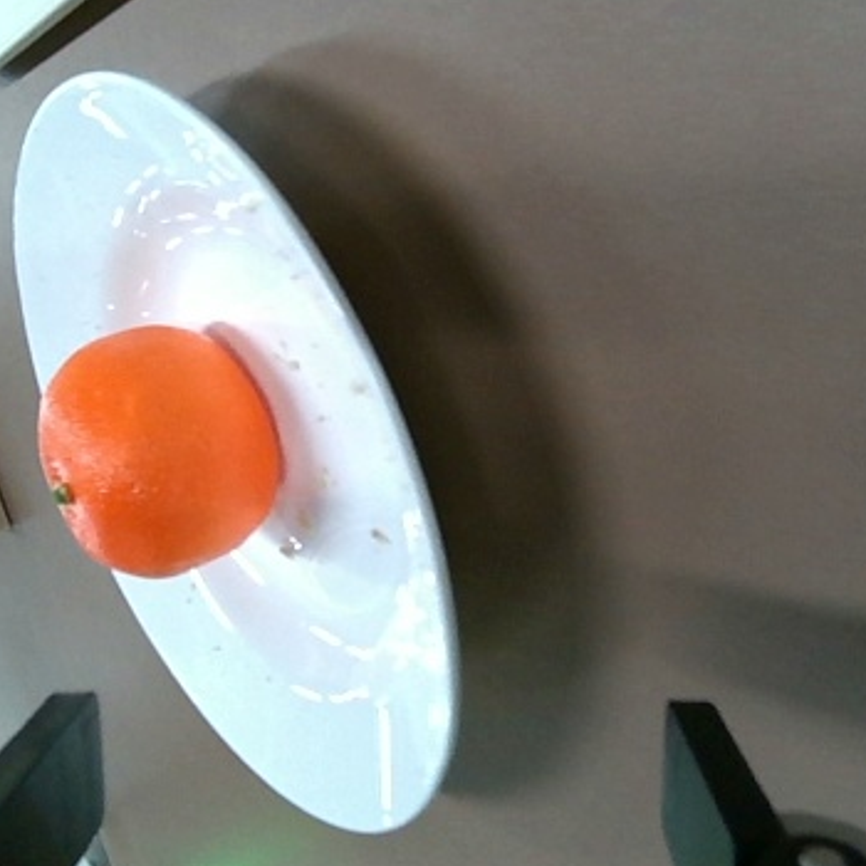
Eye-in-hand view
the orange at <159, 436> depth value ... 249 millimetres
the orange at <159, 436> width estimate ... 62 millimetres
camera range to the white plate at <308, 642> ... 299 millimetres
